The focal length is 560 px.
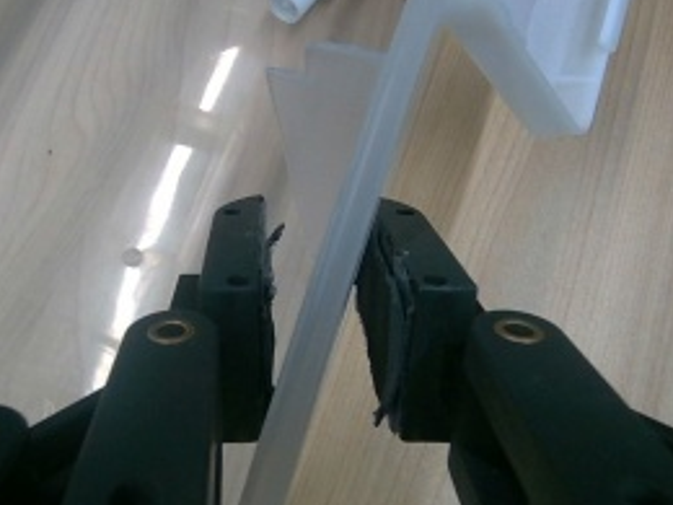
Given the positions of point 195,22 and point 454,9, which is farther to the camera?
point 195,22

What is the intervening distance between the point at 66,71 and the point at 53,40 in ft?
0.05

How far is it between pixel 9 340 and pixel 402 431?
5.45 inches

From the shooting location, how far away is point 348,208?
0.270 ft

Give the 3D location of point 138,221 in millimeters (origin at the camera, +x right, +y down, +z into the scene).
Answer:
(-65, -10, 178)

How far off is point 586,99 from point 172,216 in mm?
121

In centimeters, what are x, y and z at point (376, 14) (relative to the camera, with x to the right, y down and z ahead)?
(1.4, -8.5, 20.4)

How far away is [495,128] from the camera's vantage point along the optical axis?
188mm

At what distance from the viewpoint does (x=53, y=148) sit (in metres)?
0.19

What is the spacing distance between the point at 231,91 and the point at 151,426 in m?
0.15

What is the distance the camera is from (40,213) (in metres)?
0.18

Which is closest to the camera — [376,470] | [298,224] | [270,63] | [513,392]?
[513,392]

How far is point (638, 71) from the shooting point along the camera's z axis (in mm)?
194

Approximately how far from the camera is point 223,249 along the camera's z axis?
0.09 meters

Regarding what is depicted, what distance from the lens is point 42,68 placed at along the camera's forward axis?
0.20m

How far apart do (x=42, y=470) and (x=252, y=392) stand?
0.03 m

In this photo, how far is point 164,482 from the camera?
52mm

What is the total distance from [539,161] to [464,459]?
129 millimetres

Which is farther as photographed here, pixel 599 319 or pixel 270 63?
pixel 270 63

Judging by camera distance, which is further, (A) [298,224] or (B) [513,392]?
(A) [298,224]

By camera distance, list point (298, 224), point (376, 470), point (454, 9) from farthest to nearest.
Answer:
point (298, 224) → point (376, 470) → point (454, 9)

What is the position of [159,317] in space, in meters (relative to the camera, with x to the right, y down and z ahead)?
(-0.025, 0.009, 0.078)

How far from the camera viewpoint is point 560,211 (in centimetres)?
17.9
